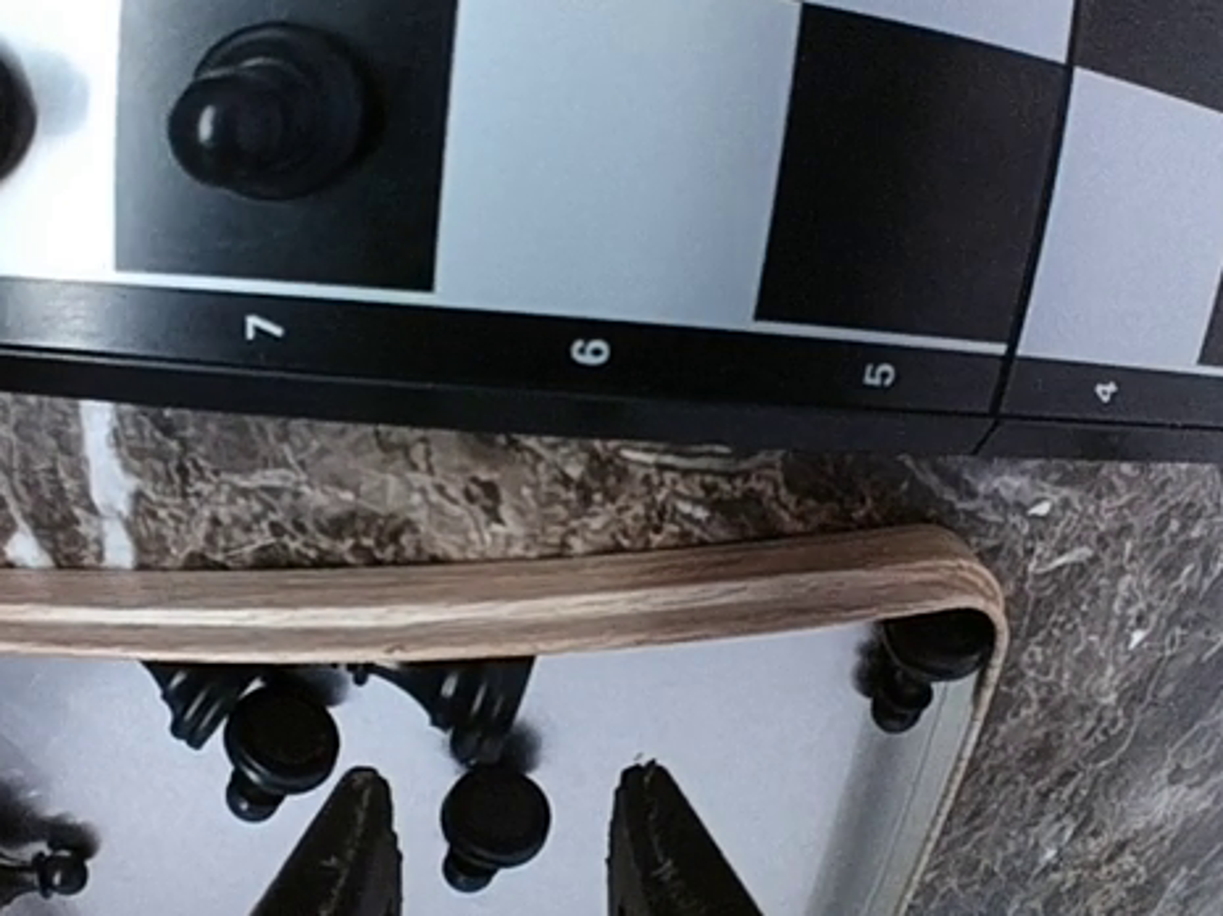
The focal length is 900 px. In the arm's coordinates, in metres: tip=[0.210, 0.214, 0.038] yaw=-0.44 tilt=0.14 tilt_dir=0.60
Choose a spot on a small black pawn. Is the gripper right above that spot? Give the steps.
Small black pawn: at (493, 819)
Where the gripper would land: (497, 737)
Offset right in the picture ≈ 0.000 m
Offset up in the picture ≈ -0.021 m
Picture right, in the arm's axes = (cos(yaw), sin(yaw)) = (cos(-0.44), sin(-0.44)) = (0.905, -0.426)
Picture up, in the arm's axes = (-sin(yaw), cos(yaw)) = (0.426, 0.905)
Move = offset right × picture right + offset up × picture up = 0.000 × (0.905, -0.426) + (-0.021) × (0.426, 0.905) = (-0.009, -0.019) m
Target = tip + move = (0.210, 0.214) + (-0.009, -0.019) = (0.201, 0.195) m
Distance to move = √((-0.009)² + (-0.019)²) = 0.021 m
Lined up (within 0.02 m)? 0.021 ≥ 0.02, so no
